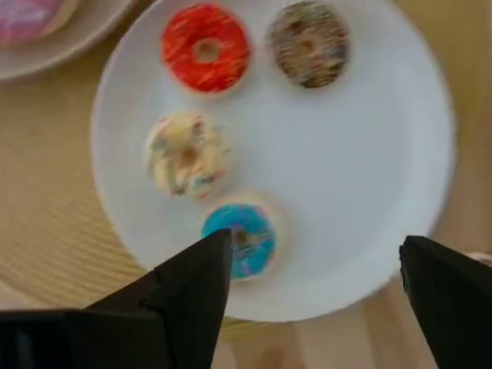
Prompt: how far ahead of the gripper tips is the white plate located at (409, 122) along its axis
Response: About 3.5 inches

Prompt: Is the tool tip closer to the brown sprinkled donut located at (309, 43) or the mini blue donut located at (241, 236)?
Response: The mini blue donut

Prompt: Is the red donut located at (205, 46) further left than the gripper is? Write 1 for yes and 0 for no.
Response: 1

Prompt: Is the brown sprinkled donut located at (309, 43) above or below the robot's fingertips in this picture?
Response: Above

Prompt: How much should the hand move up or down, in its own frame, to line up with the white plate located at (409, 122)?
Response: Up: 1.1 inches

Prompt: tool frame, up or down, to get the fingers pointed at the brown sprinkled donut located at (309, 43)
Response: Up

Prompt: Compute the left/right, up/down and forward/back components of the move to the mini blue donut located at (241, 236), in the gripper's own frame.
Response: Left: 1.4 inches, down: 1.2 inches, forward: 2.5 inches

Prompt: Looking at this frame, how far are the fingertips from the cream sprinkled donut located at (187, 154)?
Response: About 3.9 inches

